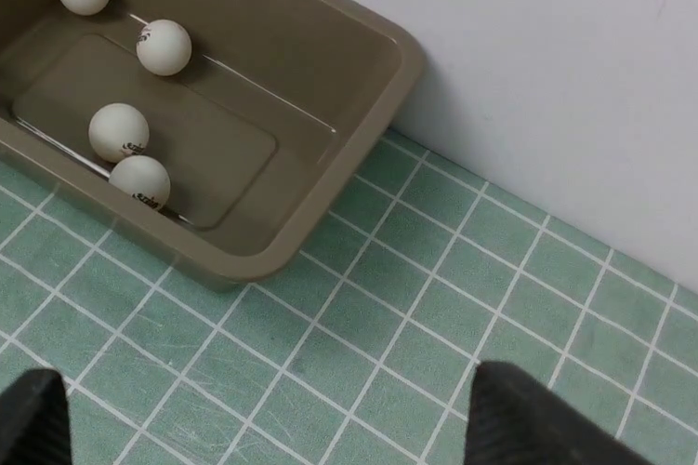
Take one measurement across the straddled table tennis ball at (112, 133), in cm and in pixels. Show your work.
True span ~ 3.9 cm
Opposite edges: (90, 142), (145, 120)
Span in the image = sqrt((145 - 90)**2 + (142 - 120)**2) = 59 px
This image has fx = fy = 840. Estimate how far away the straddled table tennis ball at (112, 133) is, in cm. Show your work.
Distance = focal length * true span / span in the image = 840 * 3.9 / 59 = 55.5 cm
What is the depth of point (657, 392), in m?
0.543
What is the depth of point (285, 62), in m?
0.611
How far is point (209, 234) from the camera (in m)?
0.558
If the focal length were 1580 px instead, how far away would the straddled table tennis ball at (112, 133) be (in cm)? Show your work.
Distance = focal length * true span / span in the image = 1580 * 3.9 / 59 = 104.4 cm
